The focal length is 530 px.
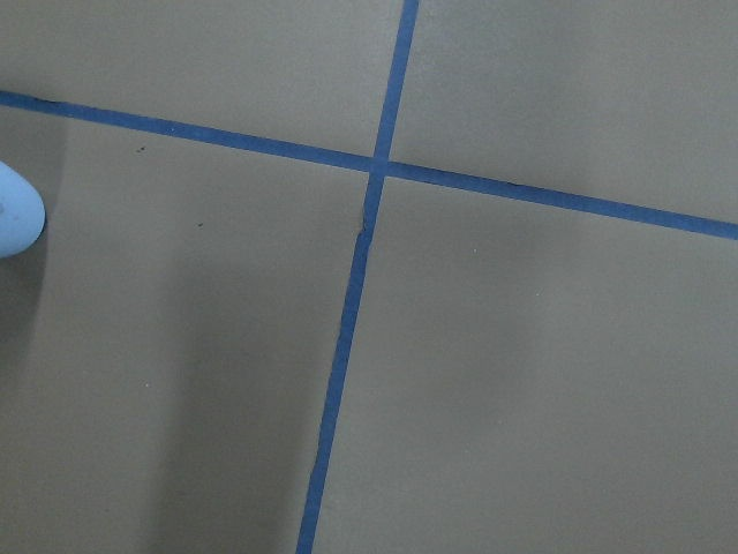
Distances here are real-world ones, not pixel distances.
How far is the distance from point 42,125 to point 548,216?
1.140ft

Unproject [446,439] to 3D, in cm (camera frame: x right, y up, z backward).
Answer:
(5.0, -10.8, -35.1)

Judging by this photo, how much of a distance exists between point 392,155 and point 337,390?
6.34 inches

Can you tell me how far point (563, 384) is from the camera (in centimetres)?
35.0

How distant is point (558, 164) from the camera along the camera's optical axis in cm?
35.4

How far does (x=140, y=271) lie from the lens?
1.175 feet

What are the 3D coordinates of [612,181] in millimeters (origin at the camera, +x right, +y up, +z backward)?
(161, 62, -353)

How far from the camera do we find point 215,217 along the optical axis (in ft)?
1.174

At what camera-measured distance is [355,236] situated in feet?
1.167

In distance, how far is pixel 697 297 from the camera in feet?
1.148

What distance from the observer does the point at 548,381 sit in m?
0.350

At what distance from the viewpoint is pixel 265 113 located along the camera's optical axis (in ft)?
1.178

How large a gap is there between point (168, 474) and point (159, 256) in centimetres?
14.5

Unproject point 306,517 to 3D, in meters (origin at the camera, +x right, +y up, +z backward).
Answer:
(-0.042, -0.160, -0.352)

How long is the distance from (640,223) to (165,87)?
33.1cm

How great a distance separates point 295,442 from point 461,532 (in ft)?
0.405

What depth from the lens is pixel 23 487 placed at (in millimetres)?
356

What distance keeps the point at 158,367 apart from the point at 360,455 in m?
0.146
